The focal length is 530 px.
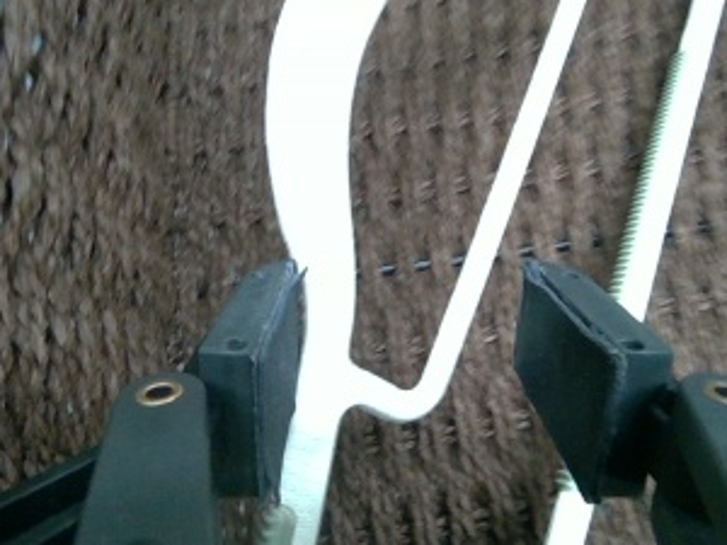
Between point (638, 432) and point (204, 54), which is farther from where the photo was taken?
point (204, 54)

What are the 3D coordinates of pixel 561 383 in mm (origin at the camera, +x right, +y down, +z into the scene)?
(32, 18, 86)

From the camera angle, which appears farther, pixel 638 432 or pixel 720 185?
pixel 720 185

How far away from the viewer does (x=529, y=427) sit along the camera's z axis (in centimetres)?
16.5

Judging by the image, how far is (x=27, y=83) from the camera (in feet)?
0.307

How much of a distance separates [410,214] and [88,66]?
10.5cm

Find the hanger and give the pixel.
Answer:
(325,163)

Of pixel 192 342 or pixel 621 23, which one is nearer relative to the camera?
pixel 192 342

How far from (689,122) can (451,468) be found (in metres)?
0.148

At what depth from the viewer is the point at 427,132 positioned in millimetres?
189

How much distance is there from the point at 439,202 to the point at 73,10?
11.9 centimetres

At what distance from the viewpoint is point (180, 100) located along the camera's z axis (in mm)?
190

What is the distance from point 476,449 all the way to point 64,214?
13.0 cm

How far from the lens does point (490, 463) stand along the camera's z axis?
16.2 cm

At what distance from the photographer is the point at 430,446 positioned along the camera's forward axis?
6.42 inches

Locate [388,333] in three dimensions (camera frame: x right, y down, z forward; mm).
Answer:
(8, 20, 172)

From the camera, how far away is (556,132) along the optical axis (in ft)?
0.624

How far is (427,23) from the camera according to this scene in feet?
0.656
